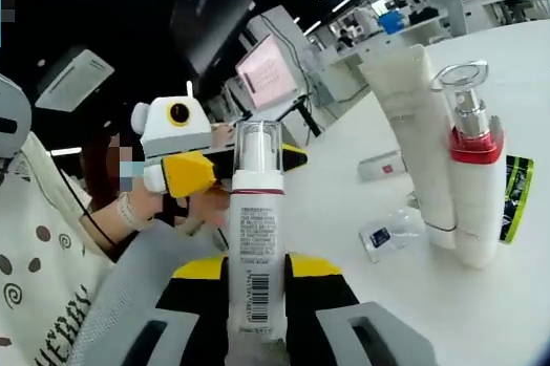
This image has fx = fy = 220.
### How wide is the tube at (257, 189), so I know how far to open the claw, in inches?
Approx. 0.9 inches.

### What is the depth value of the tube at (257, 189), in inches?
Approx. 4.2 inches.

